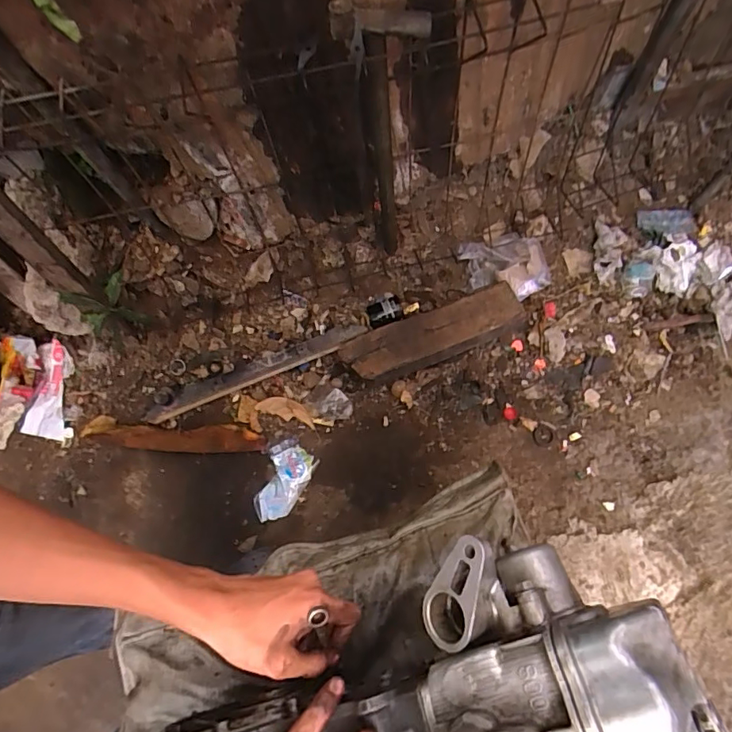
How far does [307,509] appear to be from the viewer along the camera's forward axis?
1122 mm

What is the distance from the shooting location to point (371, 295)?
4.209 ft

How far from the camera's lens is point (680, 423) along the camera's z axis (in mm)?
1142

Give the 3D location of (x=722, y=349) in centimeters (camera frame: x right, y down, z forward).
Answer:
(88.6, -4.1, 120.5)

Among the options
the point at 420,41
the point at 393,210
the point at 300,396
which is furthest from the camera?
the point at 300,396

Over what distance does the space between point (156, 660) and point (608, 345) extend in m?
1.13

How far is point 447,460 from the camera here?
115.0cm

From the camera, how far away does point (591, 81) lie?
954 mm

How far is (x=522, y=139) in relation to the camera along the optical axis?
1031mm

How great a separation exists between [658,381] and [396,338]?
25.60 inches

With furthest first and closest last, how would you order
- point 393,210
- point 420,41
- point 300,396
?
point 300,396 > point 393,210 > point 420,41

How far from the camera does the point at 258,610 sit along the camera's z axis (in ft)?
1.25

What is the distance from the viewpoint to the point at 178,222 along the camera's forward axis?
1.04m

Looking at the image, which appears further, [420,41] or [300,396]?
[300,396]

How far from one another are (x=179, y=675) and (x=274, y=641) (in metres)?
0.23

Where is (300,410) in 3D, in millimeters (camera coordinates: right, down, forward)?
(-158, 107, 1188)

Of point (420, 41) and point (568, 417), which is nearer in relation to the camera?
point (420, 41)

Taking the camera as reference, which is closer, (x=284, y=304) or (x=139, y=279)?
(x=139, y=279)

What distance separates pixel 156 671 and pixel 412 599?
282 millimetres

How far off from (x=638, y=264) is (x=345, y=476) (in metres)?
0.91

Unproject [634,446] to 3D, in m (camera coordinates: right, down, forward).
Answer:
(0.627, 0.187, 1.136)

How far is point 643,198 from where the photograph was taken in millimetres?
1253

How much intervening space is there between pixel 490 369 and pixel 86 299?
36.46 inches
